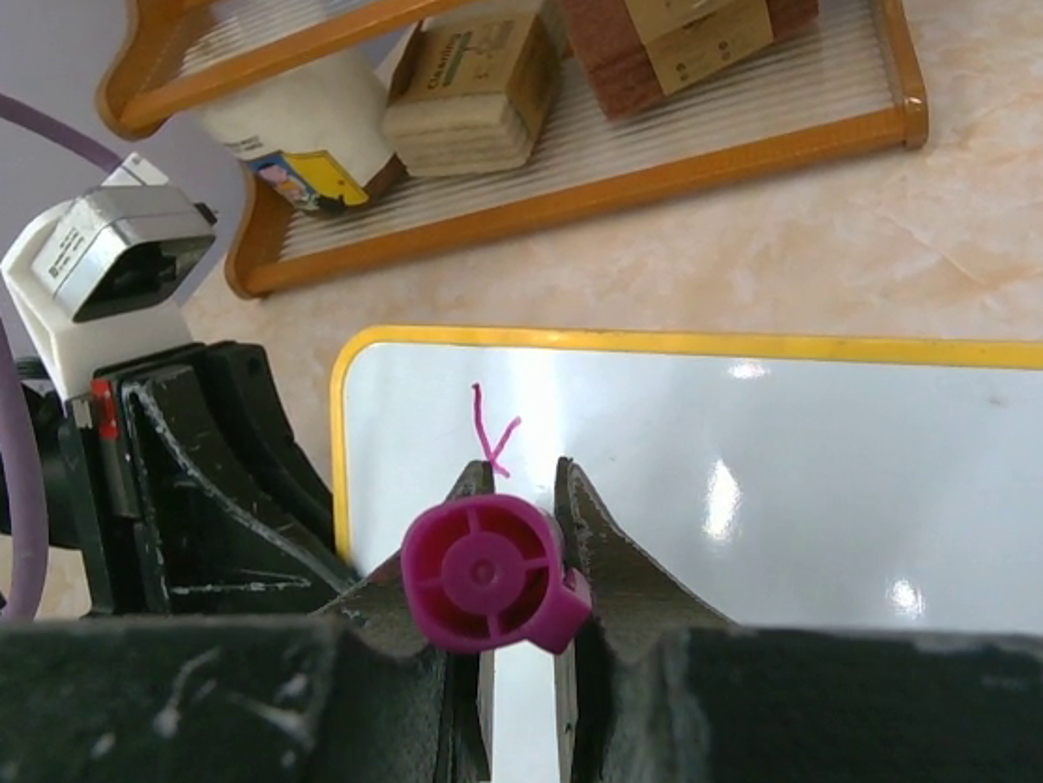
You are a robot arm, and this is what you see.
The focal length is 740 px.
(1) Need to know the nearer one: the whiteboard @ (897,489) or the magenta cap @ (489,587).
Solution: The magenta cap.
(2) Give your best guess for how wide the magenta cap @ (489,587) is. [millimetres]
Solution: 15 mm.
